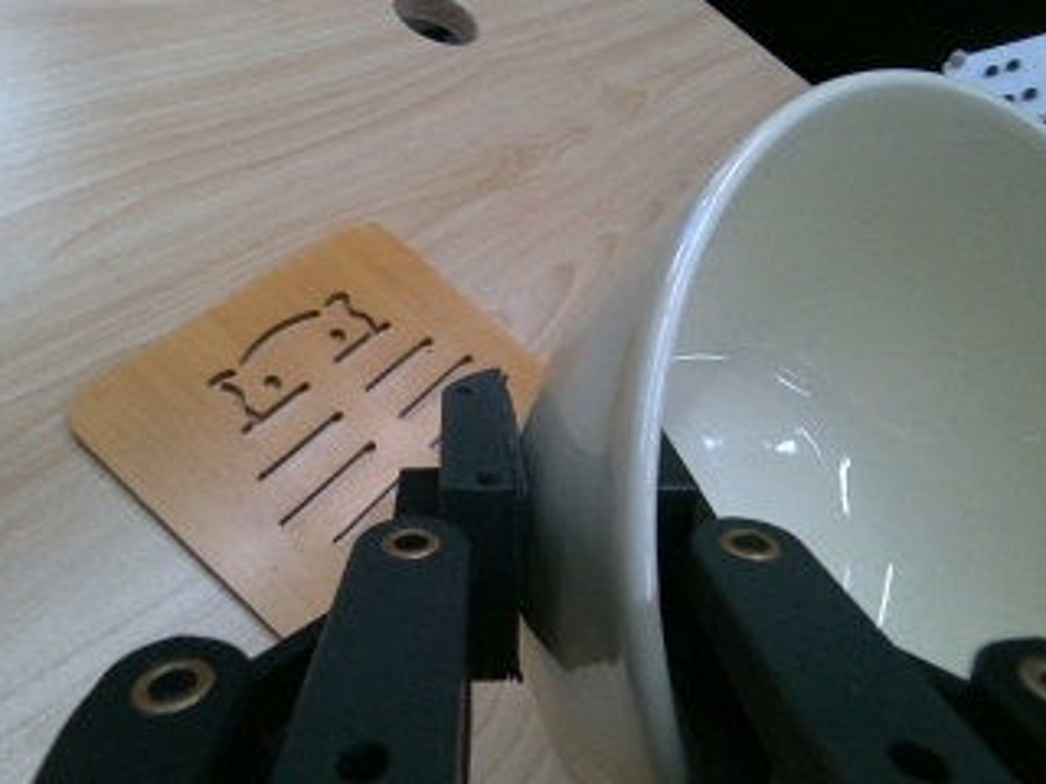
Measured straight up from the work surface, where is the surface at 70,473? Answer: roughly 0.0 cm
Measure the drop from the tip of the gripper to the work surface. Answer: roughly 11.6 cm
